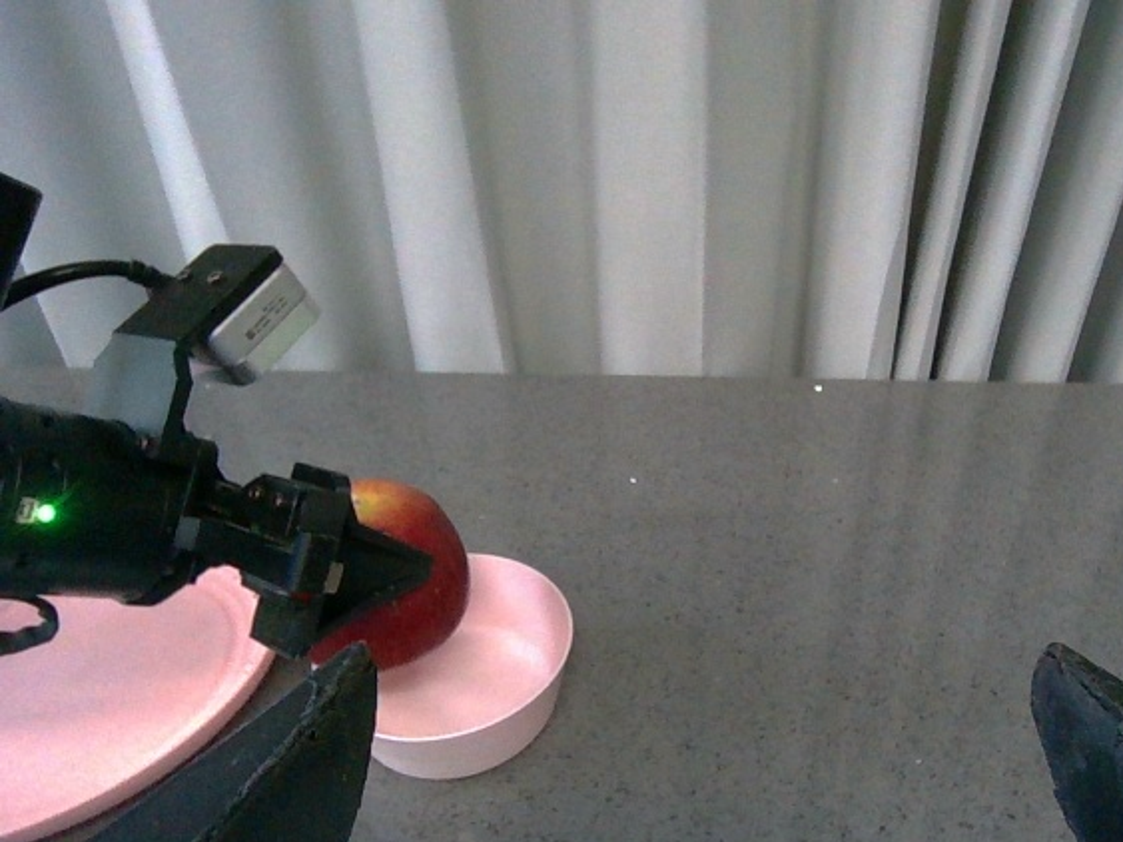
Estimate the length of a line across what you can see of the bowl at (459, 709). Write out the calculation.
Actual size ≈ 11.5 cm
Edges: (407, 774), (550, 582)
Size in the image = √((550 − 407)² + (774 − 582)²) = 239 px
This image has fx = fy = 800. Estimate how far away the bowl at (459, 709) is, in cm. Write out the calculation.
Depth = focal length × actual size / size in the image = 800 × 11.5 / 239 = 38.5 cm
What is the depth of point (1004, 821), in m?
0.344
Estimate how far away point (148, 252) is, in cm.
72.8
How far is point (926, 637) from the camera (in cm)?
44.2
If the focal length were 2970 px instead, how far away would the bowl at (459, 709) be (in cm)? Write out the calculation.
Depth = focal length × actual size / size in the image = 2970 × 11.5 / 239 = 142.9 cm
